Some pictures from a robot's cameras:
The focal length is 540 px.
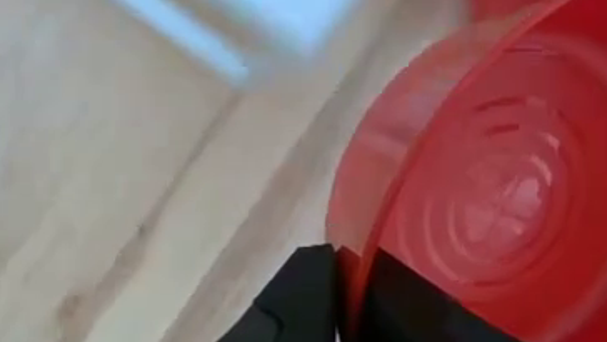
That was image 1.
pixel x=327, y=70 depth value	13 in
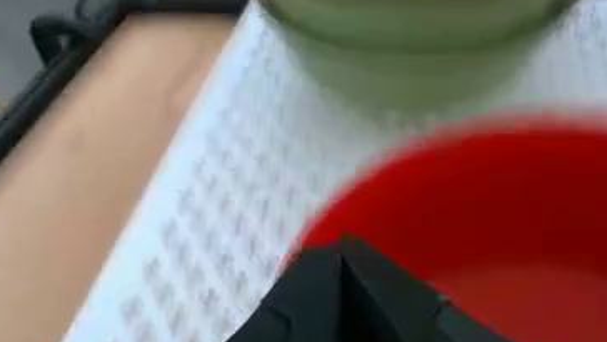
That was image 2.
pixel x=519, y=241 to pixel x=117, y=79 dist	19 in
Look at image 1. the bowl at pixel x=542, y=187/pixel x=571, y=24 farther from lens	The bowl at pixel x=542, y=187
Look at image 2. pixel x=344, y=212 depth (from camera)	5 in
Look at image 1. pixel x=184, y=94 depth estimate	12 in
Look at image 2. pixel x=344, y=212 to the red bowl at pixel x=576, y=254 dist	3 in
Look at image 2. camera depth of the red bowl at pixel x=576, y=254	6 in
